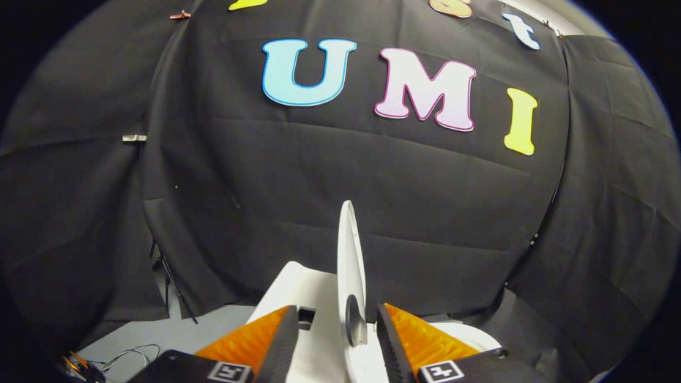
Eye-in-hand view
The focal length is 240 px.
Prompt: Compared with the white toilet located at (295, 298), is the black cloth wall located at (233, 181) closer to the camera? Answer yes or no.
Response: No

Prompt: Please compute the straight-line distance between the black cloth wall located at (233, 181) and the white toilet located at (295, 298). (Unit: mm) No need to be exact. Leave out the unit.
Response: 616

Prompt: Estimate how far from the lens the spot at pixel (151, 258) is. (Unit: mm) No need to be exact. Leave out the unit.
Response: 898

Prompt: Estimate how far from the lens the spot at pixel (356, 105) is. (Unit: mm) No need to be exact. Leave out the unit.
Response: 759

Prompt: How far away does the spot at pixel (379, 64) sit from the point where this was shot (mm)? No need to be exact. Leave out the unit.
Response: 708

Prompt: distance from camera to the spot at pixel (313, 201) (mm)? No need to be exact. Leave out the unit.
Response: 871

Prompt: Is the spot at pixel (143, 243) in excess of 2000 millimeters from the lens? Answer yes or no.
Response: No

